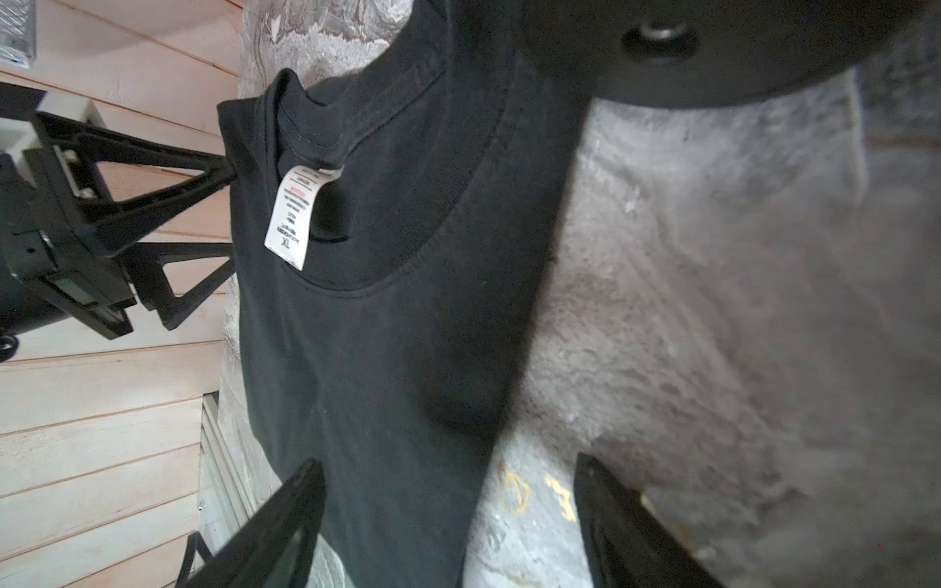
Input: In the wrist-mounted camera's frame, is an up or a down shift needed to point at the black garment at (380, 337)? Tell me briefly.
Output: Shift up, then it points at the black garment.
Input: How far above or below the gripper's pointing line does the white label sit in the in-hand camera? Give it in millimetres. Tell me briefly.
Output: It's 45 millimetres up.
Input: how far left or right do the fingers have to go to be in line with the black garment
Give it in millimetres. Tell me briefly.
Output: 25 millimetres left, approximately.
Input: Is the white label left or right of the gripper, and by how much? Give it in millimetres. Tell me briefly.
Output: Close to 66 millimetres left.
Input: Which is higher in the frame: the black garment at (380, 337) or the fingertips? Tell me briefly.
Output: The black garment at (380, 337) is higher in the frame.
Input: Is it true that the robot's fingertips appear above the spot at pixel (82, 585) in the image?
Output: Yes.
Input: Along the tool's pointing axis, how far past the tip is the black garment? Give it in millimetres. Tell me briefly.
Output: Roughly 47 millimetres ahead of the tips.
